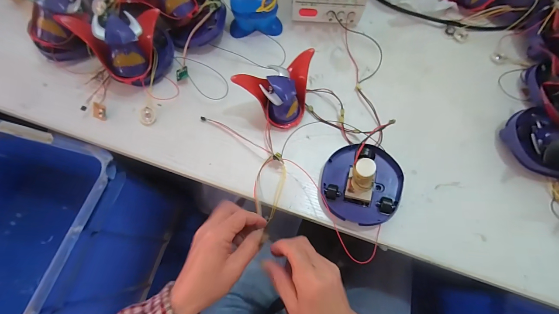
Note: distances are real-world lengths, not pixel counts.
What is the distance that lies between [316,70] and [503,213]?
0.351m

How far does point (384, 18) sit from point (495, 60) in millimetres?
212

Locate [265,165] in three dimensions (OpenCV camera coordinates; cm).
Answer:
(-2.1, 1.2, 37.1)

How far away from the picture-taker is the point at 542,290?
1.046 ft

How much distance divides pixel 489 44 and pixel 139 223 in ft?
2.492

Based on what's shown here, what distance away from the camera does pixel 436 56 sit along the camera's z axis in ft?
1.483

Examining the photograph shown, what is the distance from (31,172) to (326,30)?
820 mm

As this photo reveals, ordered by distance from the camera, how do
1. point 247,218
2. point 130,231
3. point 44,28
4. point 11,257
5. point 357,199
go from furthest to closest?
point 11,257 > point 130,231 > point 44,28 > point 357,199 > point 247,218

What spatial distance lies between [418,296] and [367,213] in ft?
1.582

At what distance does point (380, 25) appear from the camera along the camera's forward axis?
471mm

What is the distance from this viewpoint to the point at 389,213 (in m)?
0.317

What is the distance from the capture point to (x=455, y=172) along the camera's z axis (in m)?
0.373

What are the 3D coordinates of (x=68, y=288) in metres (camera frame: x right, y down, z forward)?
(-0.304, 0.190, 0.358)

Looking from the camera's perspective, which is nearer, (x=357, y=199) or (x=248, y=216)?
(x=248, y=216)

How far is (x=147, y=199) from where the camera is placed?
54.1 cm

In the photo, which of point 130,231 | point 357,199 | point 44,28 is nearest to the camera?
point 357,199

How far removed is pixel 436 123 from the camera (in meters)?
0.400

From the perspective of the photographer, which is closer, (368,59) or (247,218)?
(247,218)

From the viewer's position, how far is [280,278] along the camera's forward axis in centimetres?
28.2

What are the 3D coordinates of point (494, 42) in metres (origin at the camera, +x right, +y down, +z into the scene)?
(0.397, -0.212, 0.458)

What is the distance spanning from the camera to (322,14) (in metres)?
0.448

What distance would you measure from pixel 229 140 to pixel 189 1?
25.4cm

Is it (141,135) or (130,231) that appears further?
(130,231)
